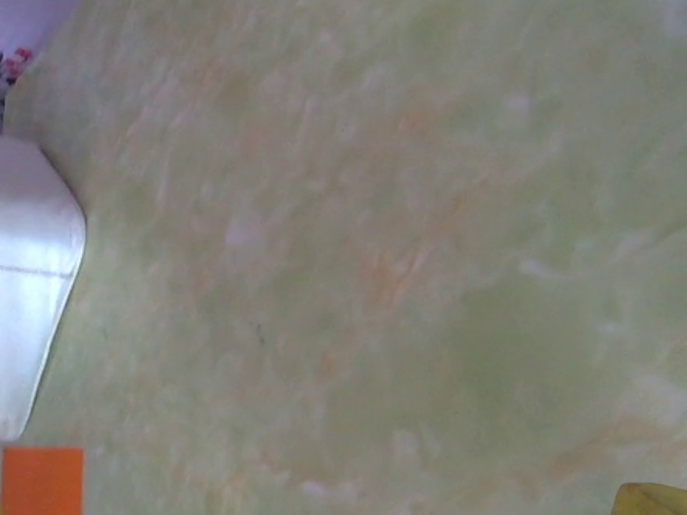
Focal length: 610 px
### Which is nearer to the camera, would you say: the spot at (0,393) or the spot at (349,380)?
the spot at (349,380)

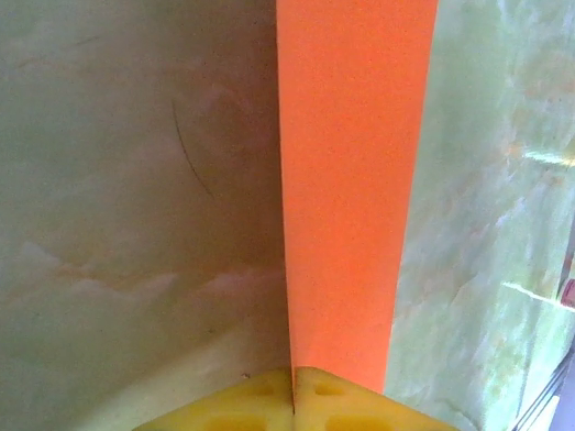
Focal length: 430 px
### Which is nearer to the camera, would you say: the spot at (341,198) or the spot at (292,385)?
the spot at (292,385)

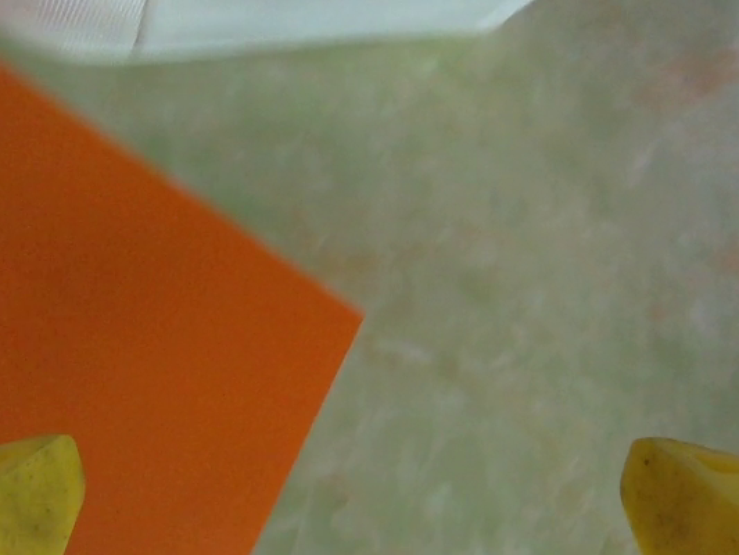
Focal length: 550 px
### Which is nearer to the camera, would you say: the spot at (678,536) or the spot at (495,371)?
the spot at (678,536)

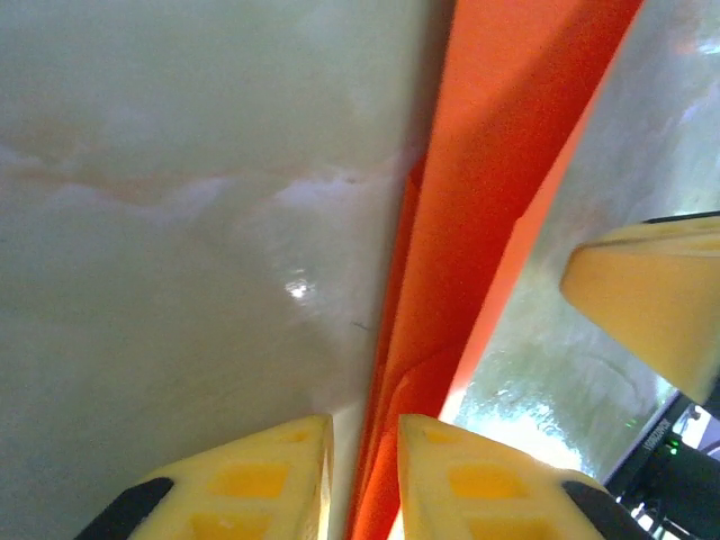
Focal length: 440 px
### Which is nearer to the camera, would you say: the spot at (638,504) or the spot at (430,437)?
the spot at (430,437)

